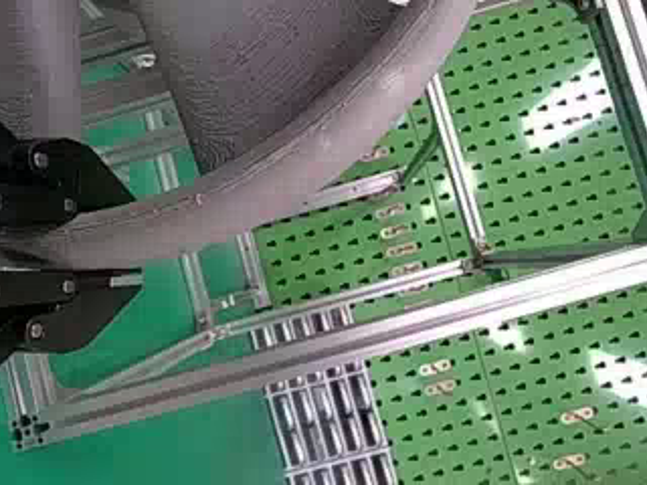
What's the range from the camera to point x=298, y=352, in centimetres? 26.0 cm or so.
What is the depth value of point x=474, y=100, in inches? Approximately 43.8 in.
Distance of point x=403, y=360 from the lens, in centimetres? Its depth is about 107.7 cm.
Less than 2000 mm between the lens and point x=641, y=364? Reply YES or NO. YES.
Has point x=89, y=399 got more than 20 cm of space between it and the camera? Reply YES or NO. YES.
